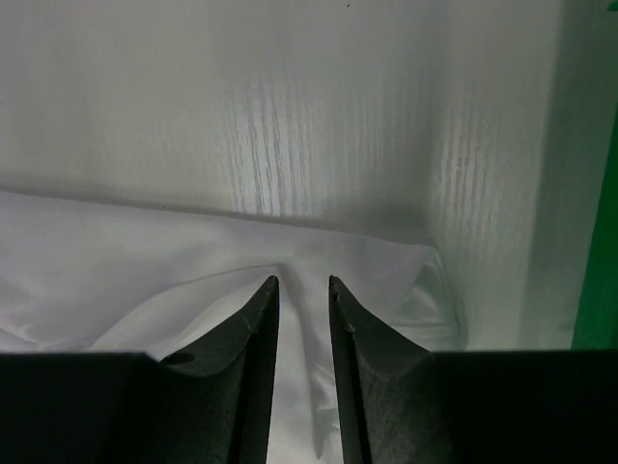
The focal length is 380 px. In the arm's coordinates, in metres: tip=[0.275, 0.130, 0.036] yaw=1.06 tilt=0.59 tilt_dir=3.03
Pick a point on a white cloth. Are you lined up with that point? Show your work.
White cloth: at (101, 277)
Where the gripper would land: (317, 260)
Error right in the picture ~ -0.122 m
Error up in the picture ~ -0.023 m
Picture right, in the arm's axes = (cos(yaw), sin(yaw)) = (cos(1.06), sin(1.06)) = (0.489, 0.872)
Picture up, in the arm's axes = (-sin(yaw), cos(yaw)) = (-0.872, 0.489)
Move = error right * picture right + error up * picture up = -0.122 * (0.489, 0.872) + (-0.023) * (-0.872, 0.489) = (-0.040, -0.118) m
New position = tip + move = (0.275, 0.130) + (-0.040, -0.118) = (0.235, 0.012) m
Length of the move = sqrt((-0.040)**2 + (-0.118)**2) = 0.125 m
Lined up (within 0.02 m)? 0.125 >= 0.02, so no
